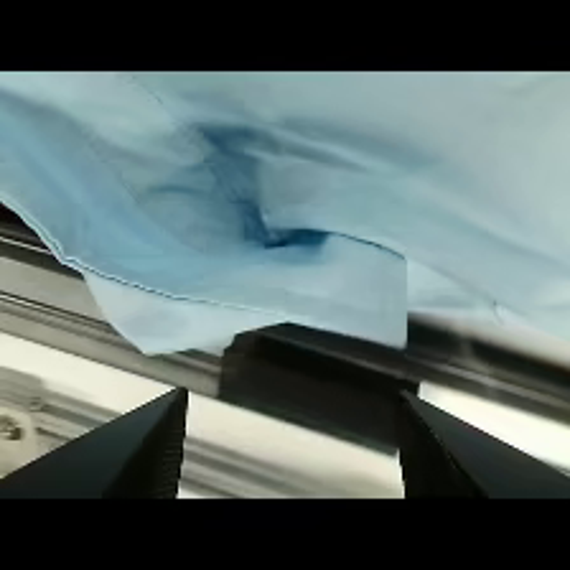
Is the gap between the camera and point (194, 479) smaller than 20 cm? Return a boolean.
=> False
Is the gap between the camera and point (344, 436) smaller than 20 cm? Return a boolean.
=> False
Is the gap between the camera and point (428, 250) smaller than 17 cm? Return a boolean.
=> False
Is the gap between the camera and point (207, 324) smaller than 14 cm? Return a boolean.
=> False
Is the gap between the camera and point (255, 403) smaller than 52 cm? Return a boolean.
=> True
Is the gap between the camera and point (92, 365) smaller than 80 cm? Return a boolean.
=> True
